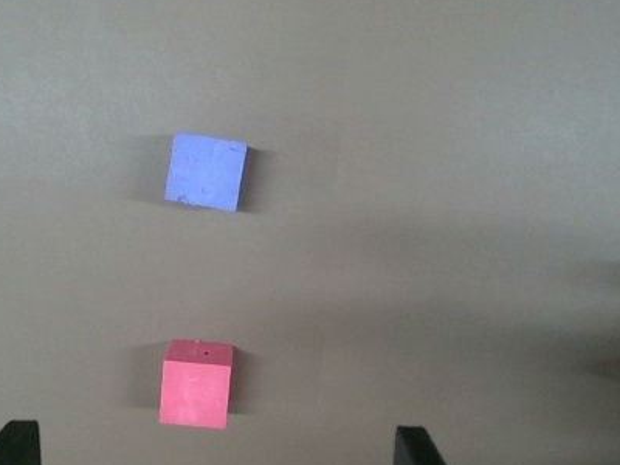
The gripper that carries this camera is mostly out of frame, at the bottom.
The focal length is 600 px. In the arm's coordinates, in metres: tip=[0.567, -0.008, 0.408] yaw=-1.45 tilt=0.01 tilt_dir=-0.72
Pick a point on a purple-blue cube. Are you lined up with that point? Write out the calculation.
Purple-blue cube: at (208, 165)
Going straight down, the gripper lands at: (241, 264)
Gap right in the picture ≈ -0.025 m
Gap up in the picture ≈ 0.093 m
Picture right, in the arm's axes = (cos(yaw), sin(yaw)) = (cos(-1.45), sin(-1.45)) = (0.121, -0.993)
Picture up, in the arm's axes = (-sin(yaw), cos(yaw)) = (0.993, 0.121)
Move = gap right · picture right + gap up · picture up = -0.025 · (0.121, -0.993) + 0.093 · (0.993, 0.121) = (0.089, 0.036) m
Target = tip + move = (0.567, -0.008) + (0.089, 0.036) = (0.656, 0.028) m
Length of the move = √(0.089² + 0.036²) = 0.096 m
Lined up (within 0.02 m)? 0.096 ≥ 0.02, so no
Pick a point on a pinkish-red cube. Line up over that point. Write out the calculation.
Pinkish-red cube: at (197, 366)
Going straight down, the gripper lands at: (241, 264)
Gap right in the picture ≈ -0.040 m
Gap up in the picture ≈ -0.082 m
Picture right, in the arm's axes = (cos(yaw), sin(yaw)) = (cos(-1.45), sin(-1.45)) = (0.121, -0.993)
Picture up, in the arm's axes = (-sin(yaw), cos(yaw)) = (0.993, 0.121)
Move = gap right · picture right + gap up · picture up = -0.040 · (0.121, -0.993) + (-0.082) · (0.993, 0.121) = (-0.086, 0.030) m
Target = tip + move = (0.567, -0.008) + (-0.086, 0.030) = (0.481, 0.022) m
Length of the move = √((-0.086)² + 0.030²) = 0.091 m
Lined up already (within 0.02 m)? 0.091 ≥ 0.02, so no
